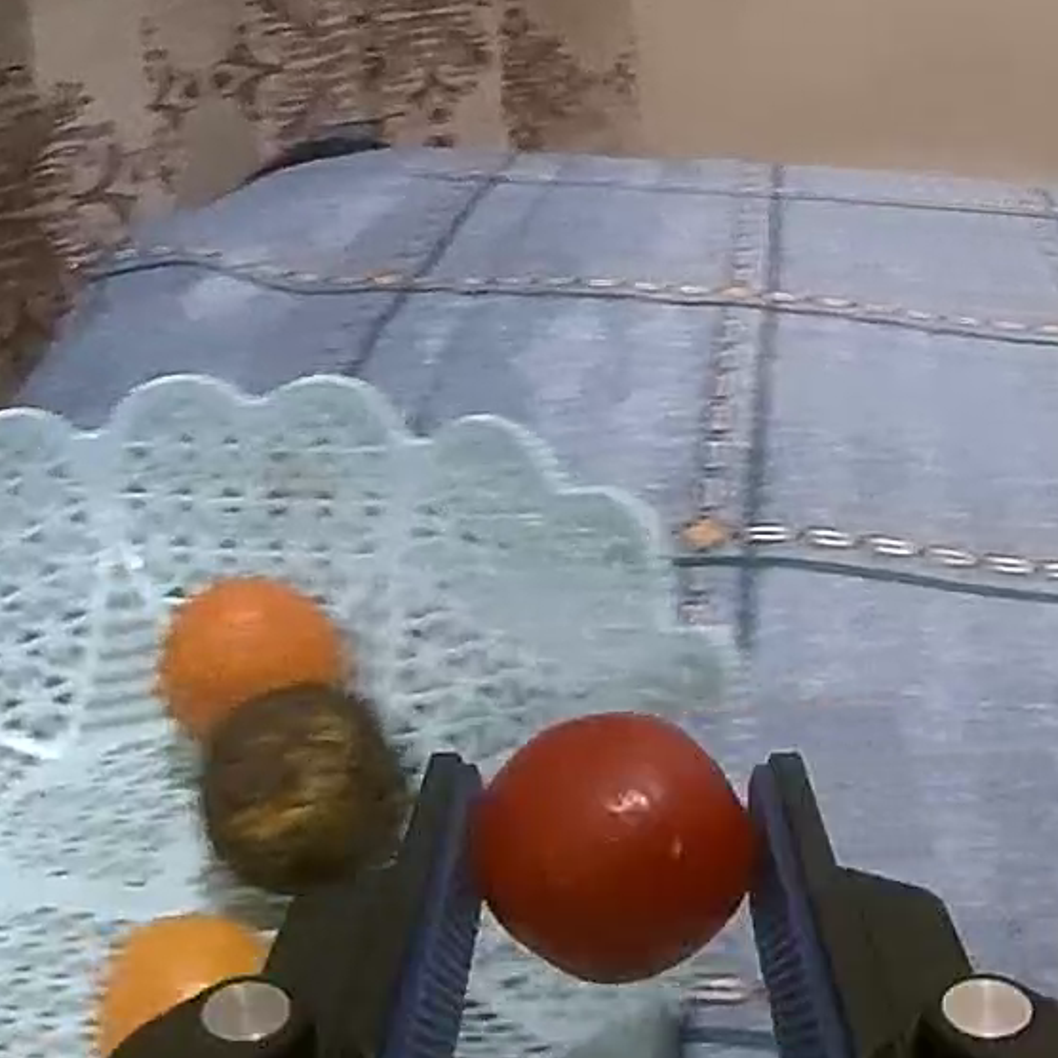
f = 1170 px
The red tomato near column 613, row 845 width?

0.026 meters

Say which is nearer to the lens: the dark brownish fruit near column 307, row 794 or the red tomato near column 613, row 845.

the red tomato

